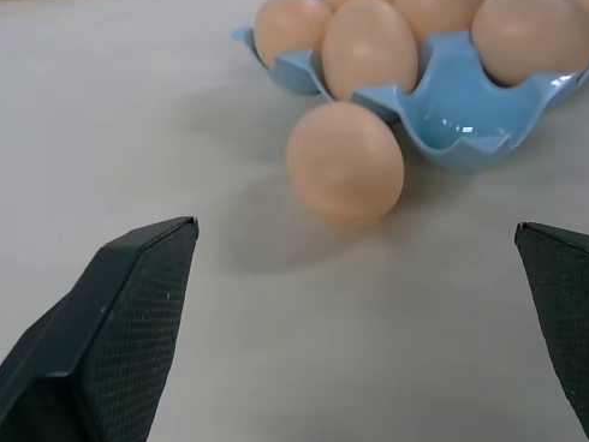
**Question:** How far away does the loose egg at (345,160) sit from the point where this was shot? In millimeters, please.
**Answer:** Approximately 154 mm.

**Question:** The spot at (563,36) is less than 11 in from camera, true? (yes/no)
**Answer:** Yes.

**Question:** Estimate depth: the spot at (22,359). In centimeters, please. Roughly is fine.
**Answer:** Around 6 cm.

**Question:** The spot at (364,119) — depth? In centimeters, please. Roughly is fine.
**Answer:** About 16 cm.

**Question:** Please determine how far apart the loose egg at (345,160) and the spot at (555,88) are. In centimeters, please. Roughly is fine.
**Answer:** I'd say 9 cm.

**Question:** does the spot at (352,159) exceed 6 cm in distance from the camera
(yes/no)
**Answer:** Yes.

